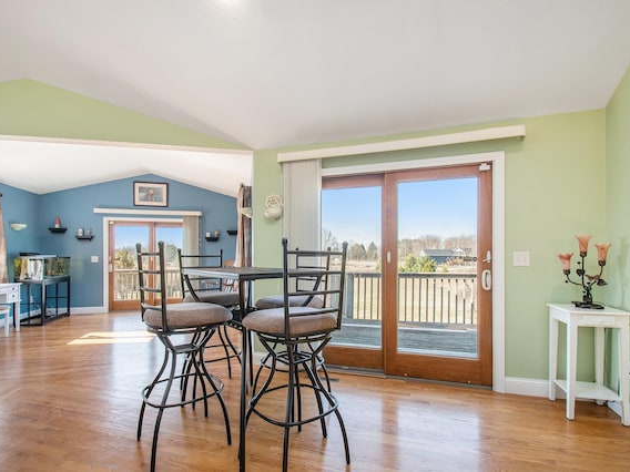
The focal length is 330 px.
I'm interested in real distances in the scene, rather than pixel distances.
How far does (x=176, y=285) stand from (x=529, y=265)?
21.6ft

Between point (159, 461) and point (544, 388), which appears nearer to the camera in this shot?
point (159, 461)

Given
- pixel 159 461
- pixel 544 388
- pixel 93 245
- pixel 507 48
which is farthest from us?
pixel 93 245

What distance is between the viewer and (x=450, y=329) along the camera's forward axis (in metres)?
2.98

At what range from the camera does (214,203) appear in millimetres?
6912

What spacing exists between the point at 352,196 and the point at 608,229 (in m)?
2.04

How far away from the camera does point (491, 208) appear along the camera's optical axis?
282 centimetres

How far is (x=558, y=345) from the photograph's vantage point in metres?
2.64

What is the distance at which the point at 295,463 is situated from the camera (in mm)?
1784

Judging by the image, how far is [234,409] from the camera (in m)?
2.42

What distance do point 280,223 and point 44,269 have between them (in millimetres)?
5001

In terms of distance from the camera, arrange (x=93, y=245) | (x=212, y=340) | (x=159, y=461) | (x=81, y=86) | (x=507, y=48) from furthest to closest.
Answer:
1. (x=93, y=245)
2. (x=212, y=340)
3. (x=81, y=86)
4. (x=507, y=48)
5. (x=159, y=461)

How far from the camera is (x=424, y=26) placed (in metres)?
2.11

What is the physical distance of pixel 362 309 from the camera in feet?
10.7

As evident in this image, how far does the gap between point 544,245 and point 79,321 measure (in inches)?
265

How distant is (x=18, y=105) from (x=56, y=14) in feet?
4.36

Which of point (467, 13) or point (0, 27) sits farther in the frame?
point (0, 27)

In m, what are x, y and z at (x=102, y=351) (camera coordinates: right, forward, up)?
(-2.50, 3.92, -1.37)

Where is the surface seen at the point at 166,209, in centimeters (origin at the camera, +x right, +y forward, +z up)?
(-303, 680, 53)

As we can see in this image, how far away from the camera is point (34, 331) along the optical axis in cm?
501

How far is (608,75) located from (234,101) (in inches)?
111

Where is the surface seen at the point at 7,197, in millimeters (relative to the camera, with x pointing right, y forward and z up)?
(-5111, 5513, 635)

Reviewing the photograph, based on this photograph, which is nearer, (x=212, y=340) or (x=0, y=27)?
(x=0, y=27)
